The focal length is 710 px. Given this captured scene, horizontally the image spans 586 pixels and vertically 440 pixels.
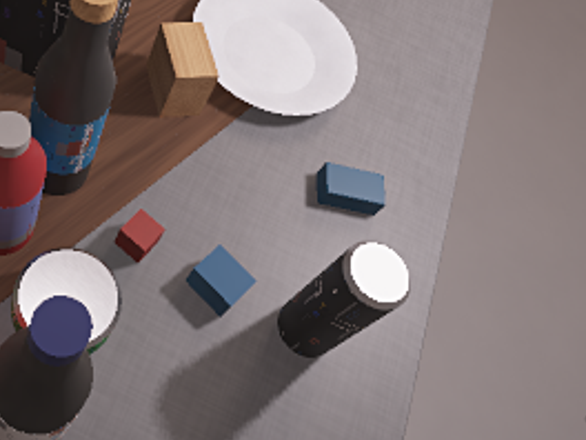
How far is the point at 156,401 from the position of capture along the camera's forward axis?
1.851 ft

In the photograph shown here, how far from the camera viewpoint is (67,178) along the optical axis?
1.902 ft

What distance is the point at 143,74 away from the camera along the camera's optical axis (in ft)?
2.287

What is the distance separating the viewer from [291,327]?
0.608 meters

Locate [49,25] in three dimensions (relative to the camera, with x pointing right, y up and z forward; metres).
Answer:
(-0.209, 0.168, 0.580)

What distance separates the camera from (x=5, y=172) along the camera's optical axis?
1.518ft

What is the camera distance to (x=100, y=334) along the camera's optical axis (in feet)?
1.744

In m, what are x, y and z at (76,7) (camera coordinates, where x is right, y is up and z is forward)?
(-0.136, 0.134, 0.426)

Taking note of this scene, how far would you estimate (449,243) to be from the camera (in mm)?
1991

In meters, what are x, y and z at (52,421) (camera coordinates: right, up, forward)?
(-0.135, -0.114, 0.391)

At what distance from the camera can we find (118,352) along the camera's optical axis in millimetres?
568

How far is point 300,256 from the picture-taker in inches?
26.65
